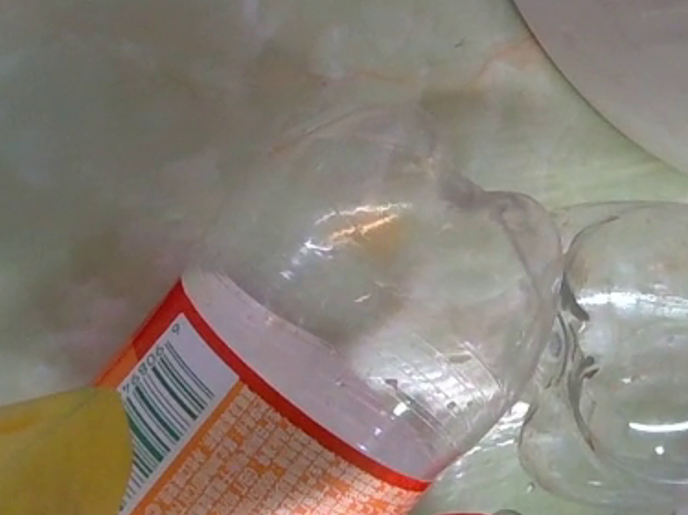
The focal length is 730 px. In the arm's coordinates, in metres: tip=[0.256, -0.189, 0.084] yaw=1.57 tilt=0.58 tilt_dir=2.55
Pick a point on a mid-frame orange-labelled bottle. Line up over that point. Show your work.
Mid-frame orange-labelled bottle: pixel (363, 313)
Spot straight below the gripper: (405, 345)
Offset right in the picture ≈ -0.006 m
Offset up in the picture ≈ 0.005 m
Picture right, in the arm's axes = (cos(yaw), sin(yaw)) = (cos(1.57), sin(1.57)) = (0.001, 1.000)
Picture up, in the arm's axes = (-sin(yaw), cos(yaw)) = (-1.000, 0.001)
Move = offset right × picture right + offset up × picture up = -0.006 × (0.001, 1.000) + 0.005 × (-1.000, 0.001) = (-0.005, -0.006) m
Goal = tip + move = (0.256, -0.189) + (-0.005, -0.006) = (0.251, -0.195) m
Length of the move = √((-0.005)² + (-0.006)²) = 0.008 m
Lined up already (within 0.02 m)? 0.008 < 0.02, so yes
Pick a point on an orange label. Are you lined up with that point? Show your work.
Orange label: pixel (247, 504)
Spot straight below the gripper: (405, 345)
Offset right in the picture ≈ -0.024 m
Offset up in the picture ≈ -0.020 m
Picture right, in the arm's axes = (cos(yaw), sin(yaw)) = (cos(1.57), sin(1.57)) = (0.001, 1.000)
Picture up, in the arm's axes = (-sin(yaw), cos(yaw)) = (-1.000, 0.001)
Move = offset right × picture right + offset up × picture up = -0.024 × (0.001, 1.000) + (-0.020) × (-1.000, 0.001) = (0.020, -0.024) m
Goal = tip + move = (0.256, -0.189) + (0.020, -0.024) = (0.276, -0.213) m
Length of the move = √(0.020² + (-0.024)²) = 0.031 m
Lined up (within 0.02 m)? 0.031 ≥ 0.02, so no
